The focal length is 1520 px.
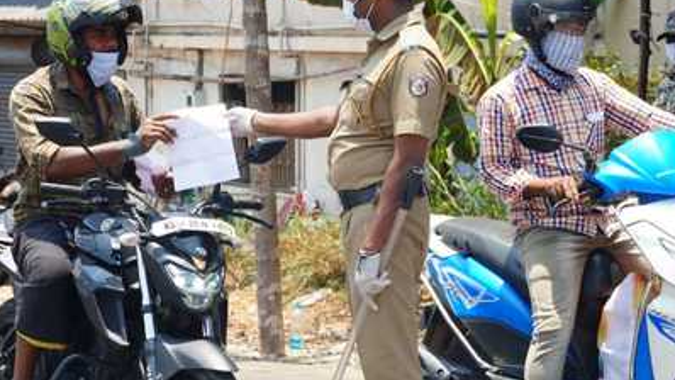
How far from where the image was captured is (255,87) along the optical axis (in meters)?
9.67

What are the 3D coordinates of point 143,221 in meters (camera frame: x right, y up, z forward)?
(-0.71, -0.11, 5.57)

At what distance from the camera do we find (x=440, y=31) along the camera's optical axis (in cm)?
1259

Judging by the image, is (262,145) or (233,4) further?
(233,4)

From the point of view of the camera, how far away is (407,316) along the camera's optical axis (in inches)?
202

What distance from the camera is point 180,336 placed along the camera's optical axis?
17.5 ft

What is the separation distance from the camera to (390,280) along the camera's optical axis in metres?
5.08

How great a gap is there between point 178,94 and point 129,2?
45.0 feet

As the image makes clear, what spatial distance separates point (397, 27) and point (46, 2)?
666 inches

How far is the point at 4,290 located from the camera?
14.0 metres

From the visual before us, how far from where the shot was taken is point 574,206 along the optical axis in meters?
5.98

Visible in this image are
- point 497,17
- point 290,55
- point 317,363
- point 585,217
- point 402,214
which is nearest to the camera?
point 402,214

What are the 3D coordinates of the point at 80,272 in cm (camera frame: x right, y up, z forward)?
(-93, -30, 550)

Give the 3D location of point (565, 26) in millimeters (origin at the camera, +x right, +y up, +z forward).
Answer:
(906, 650, 6080)

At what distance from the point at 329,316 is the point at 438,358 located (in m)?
5.02

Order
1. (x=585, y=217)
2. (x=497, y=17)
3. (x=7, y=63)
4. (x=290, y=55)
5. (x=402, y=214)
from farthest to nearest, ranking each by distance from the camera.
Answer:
(x=7, y=63) > (x=290, y=55) > (x=497, y=17) > (x=585, y=217) > (x=402, y=214)

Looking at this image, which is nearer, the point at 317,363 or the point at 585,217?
the point at 585,217

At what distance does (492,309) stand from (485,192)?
542 cm

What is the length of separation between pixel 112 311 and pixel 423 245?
115cm

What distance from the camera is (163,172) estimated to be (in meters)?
5.98

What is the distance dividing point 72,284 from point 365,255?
1248 mm

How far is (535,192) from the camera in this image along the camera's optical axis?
5894 millimetres

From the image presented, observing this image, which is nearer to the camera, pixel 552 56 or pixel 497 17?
pixel 552 56
